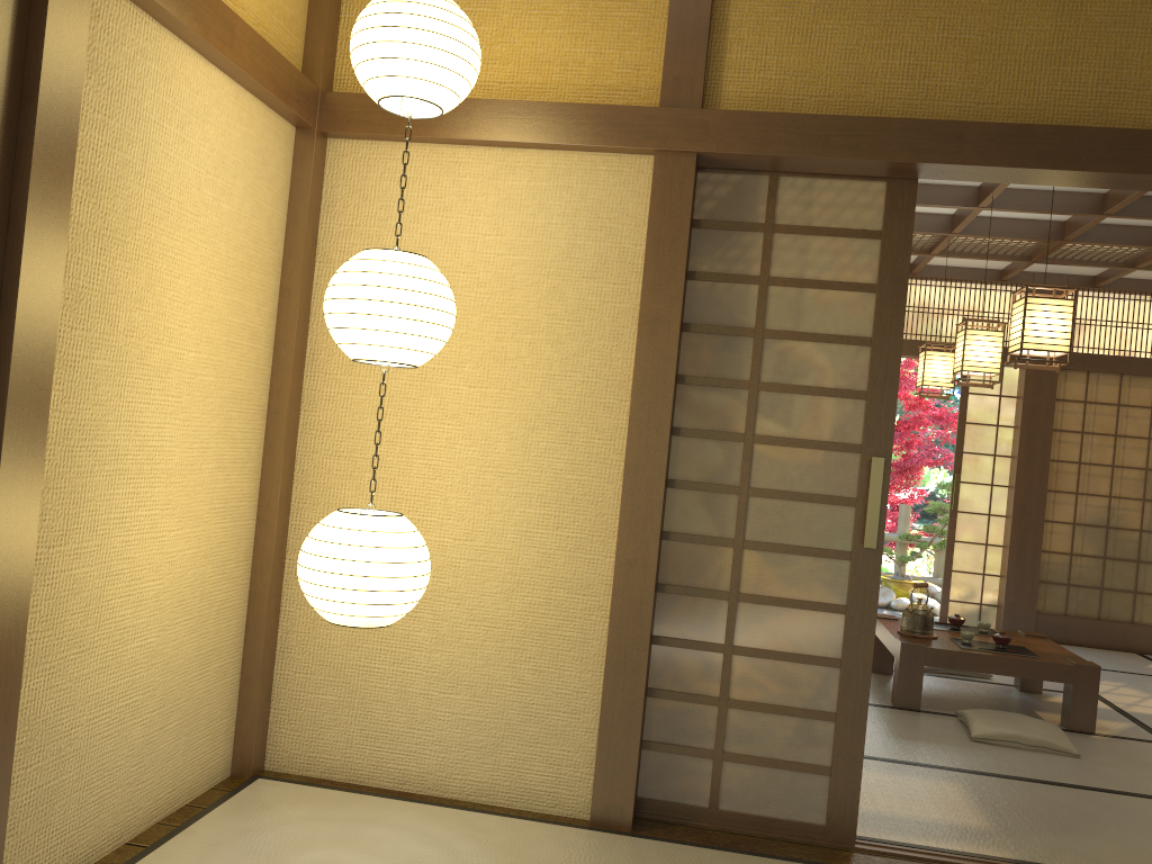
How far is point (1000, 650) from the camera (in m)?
5.333
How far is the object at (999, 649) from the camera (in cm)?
545.1
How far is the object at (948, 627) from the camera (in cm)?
601.7
